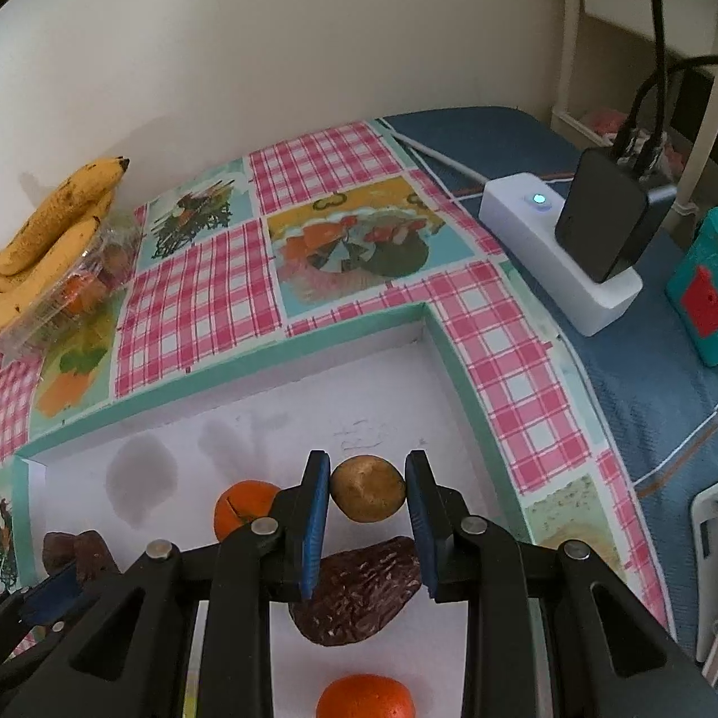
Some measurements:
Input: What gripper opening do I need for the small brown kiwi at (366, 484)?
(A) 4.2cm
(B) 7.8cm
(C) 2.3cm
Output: C
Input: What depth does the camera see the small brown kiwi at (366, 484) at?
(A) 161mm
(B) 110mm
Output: B
